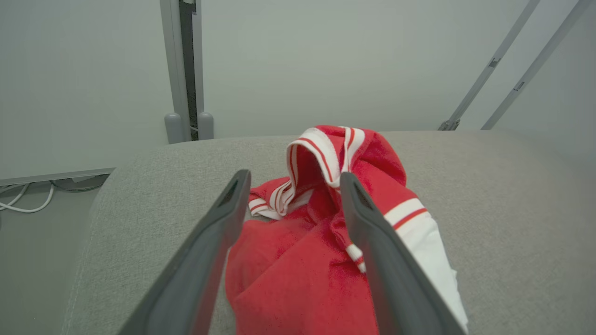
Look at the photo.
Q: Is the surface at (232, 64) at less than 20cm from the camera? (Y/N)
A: N.
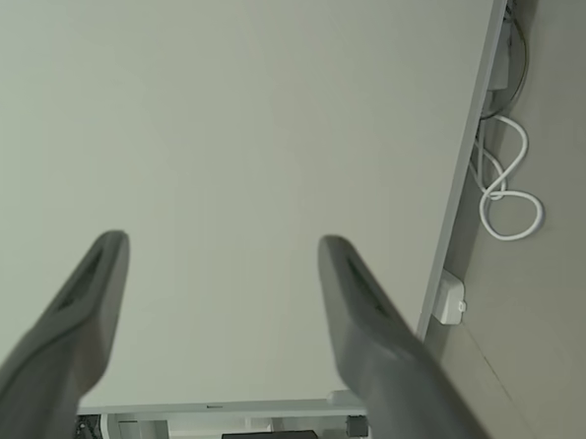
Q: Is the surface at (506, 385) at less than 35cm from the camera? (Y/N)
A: N.
